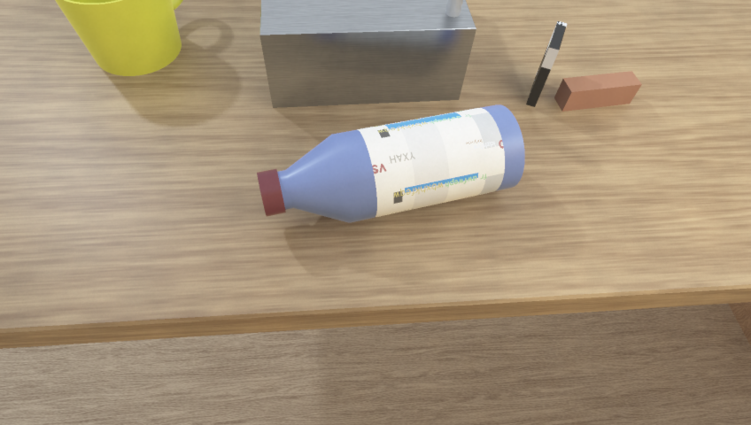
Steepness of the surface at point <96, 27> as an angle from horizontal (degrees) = 85
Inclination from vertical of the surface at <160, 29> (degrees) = 5
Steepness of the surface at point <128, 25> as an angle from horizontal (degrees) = 85
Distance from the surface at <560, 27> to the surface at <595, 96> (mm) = 68
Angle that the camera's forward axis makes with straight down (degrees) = 34
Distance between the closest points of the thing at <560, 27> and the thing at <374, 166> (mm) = 70
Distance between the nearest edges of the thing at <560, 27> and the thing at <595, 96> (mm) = 14
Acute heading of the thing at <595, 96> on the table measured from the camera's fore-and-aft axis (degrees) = 75
